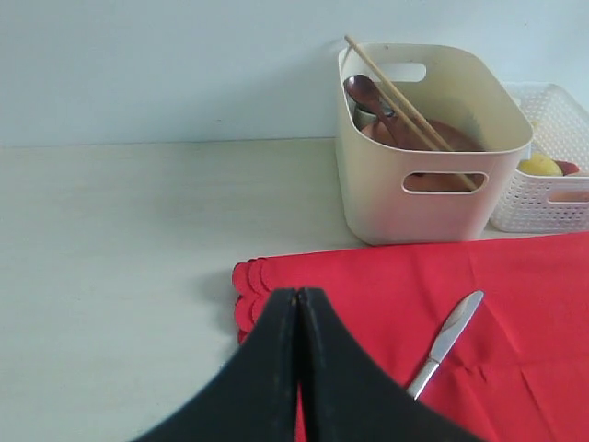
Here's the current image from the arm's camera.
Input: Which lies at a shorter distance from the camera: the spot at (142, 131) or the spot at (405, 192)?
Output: the spot at (405, 192)
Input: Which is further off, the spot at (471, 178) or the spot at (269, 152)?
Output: the spot at (269, 152)
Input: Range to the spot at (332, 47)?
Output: 22.9 inches
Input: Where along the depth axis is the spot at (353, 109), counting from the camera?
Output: 22.9 inches
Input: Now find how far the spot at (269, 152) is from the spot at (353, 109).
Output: 5.4 inches
